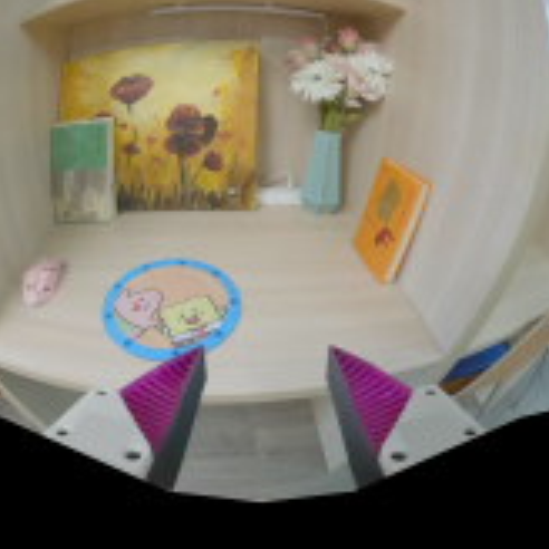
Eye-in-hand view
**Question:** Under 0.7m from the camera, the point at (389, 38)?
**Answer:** yes

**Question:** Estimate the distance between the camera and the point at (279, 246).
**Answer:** About 0.578m.

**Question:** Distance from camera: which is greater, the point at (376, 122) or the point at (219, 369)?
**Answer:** The point at (376, 122) is farther.

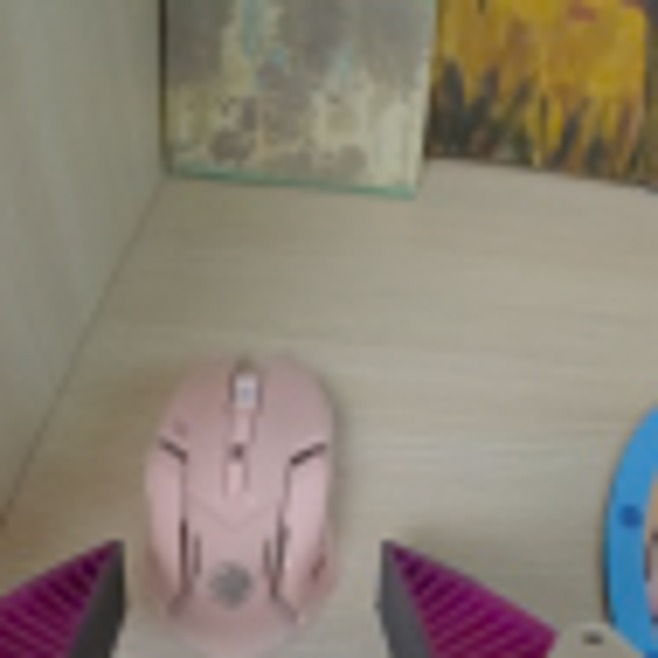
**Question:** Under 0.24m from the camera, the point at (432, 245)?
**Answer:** no

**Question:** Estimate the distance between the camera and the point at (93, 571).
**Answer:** About 0.136m.

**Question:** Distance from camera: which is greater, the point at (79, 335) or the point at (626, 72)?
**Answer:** The point at (626, 72) is farther.

